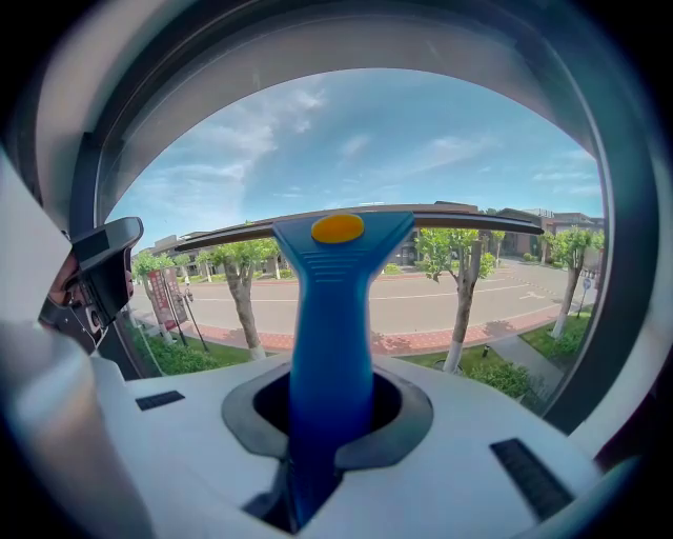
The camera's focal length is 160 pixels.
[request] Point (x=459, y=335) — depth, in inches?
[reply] It's roughly 132.2 inches from the lens.
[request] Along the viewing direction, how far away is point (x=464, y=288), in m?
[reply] It's about 3.245 metres away.
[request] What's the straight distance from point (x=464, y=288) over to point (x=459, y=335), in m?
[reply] 1.253 metres
